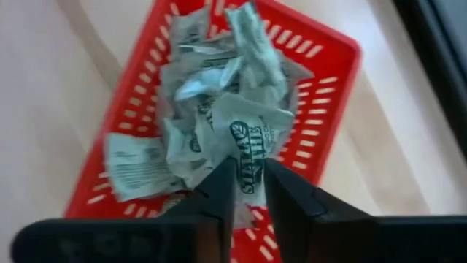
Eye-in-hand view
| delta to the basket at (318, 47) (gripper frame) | Right: 4.1 cm, up: 5.2 cm and forward: 5.4 cm |
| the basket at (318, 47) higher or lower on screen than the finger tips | Higher |
